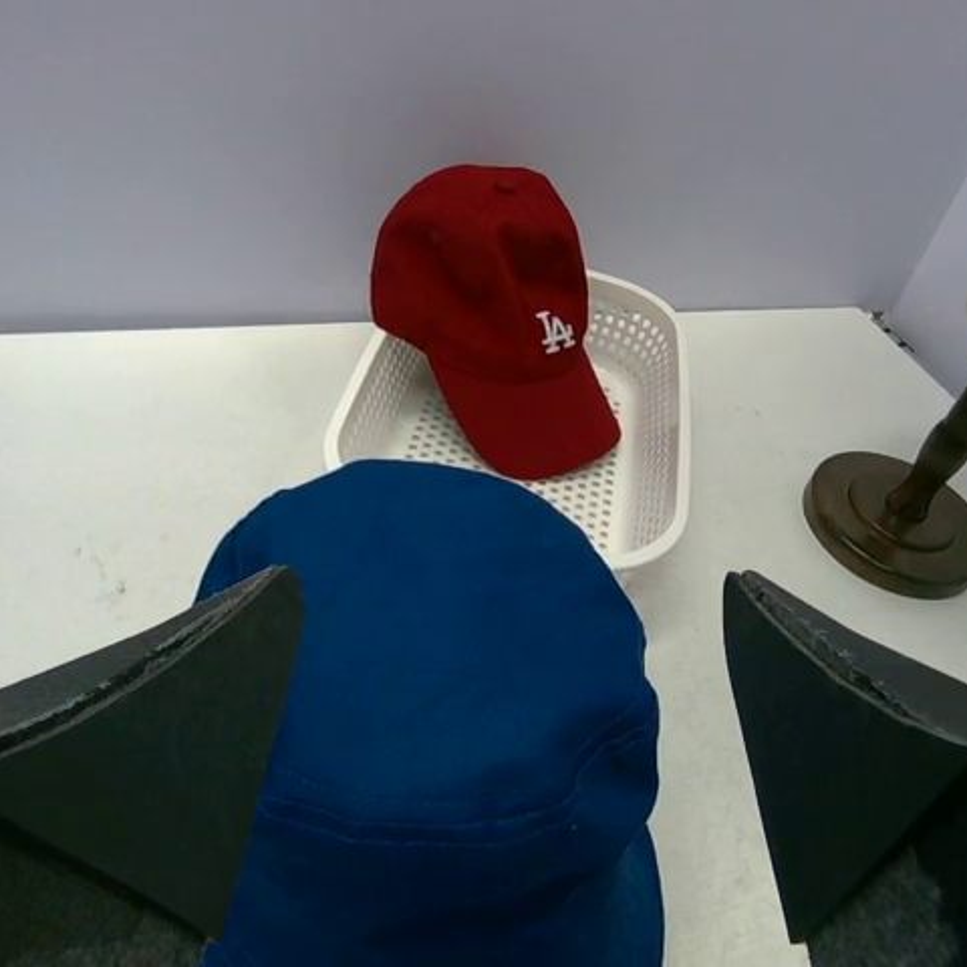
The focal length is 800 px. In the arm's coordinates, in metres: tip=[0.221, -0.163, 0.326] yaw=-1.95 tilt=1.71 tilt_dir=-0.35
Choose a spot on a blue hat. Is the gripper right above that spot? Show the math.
Blue hat: pixel (454, 810)
Going straight down, the gripper lands at: (458, 792)
Gap right in the image: about 0.000 m
Gap up in the image: about -0.003 m
Image right, in the arm's axes = (cos(yaw), sin(yaw)) = (cos(-1.95), sin(-1.95)) = (-0.370, -0.929)
Image up, in the arm's axes = (-sin(yaw), cos(yaw)) = (0.929, -0.370)
Move = gap right * image right + gap up * image up = 0.000 * (-0.370, -0.929) + (-0.003) * (0.929, -0.370) = (-0.003, 0.001) m
Goal = tip + move = (0.221, -0.163) + (-0.003, 0.001) = (0.218, -0.162) m
Length of the move = sqrt((-0.003)^2 + 0.001^2) = 0.003 m
Lined up (within 0.02 m)? 0.003 < 0.02, so yes
